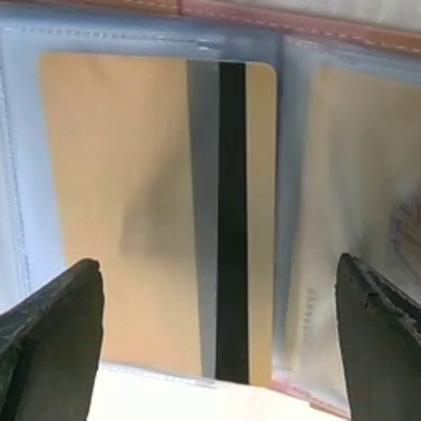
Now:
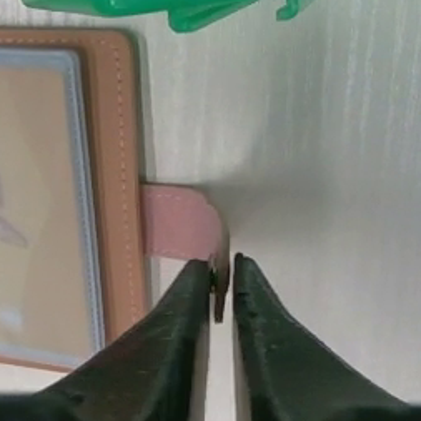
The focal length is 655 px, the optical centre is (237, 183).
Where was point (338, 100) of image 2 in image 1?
out of view
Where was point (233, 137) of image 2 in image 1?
out of view
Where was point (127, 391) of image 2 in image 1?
on the gripper
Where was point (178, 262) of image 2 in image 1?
out of view
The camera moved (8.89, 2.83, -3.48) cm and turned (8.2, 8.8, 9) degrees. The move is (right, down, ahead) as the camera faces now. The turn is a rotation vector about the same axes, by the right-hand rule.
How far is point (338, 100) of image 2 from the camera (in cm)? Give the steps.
In image 1: out of view, so can't triangulate
Depth ≈ 16.0 cm
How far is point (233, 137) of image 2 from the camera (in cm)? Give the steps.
In image 1: out of view, so can't triangulate
Depth ≈ 17.0 cm
